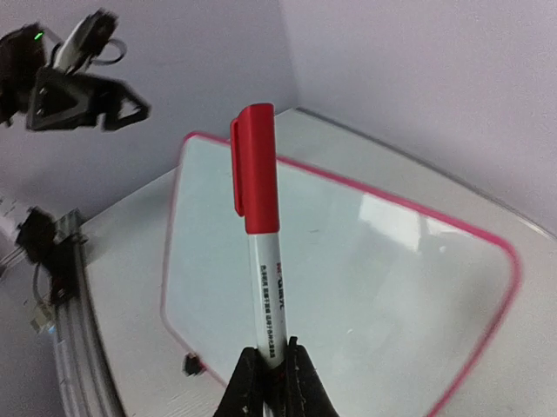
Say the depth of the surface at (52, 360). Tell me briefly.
Looks like 38.5 cm.
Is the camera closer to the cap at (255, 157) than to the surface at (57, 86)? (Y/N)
Y.
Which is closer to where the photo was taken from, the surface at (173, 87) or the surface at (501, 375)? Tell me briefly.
the surface at (501, 375)
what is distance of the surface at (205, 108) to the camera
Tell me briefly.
76.8 cm or so.
